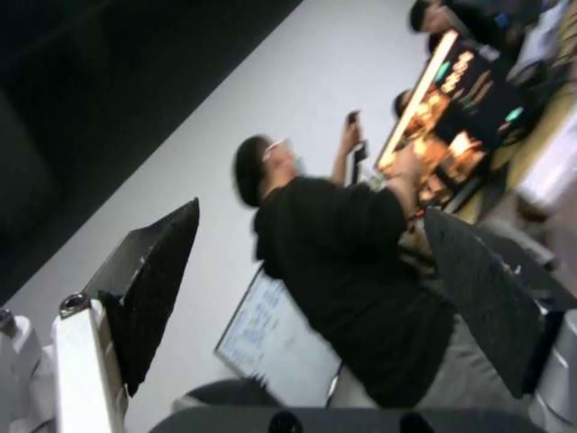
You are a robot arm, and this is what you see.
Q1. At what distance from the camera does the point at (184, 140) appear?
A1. 3319mm

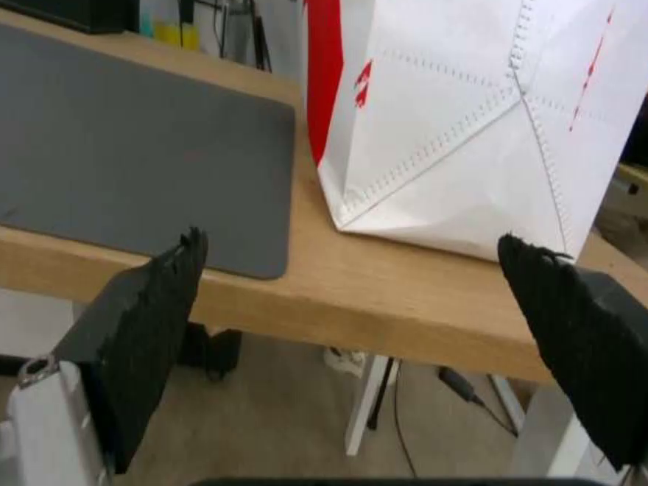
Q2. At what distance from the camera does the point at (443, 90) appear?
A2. 224mm

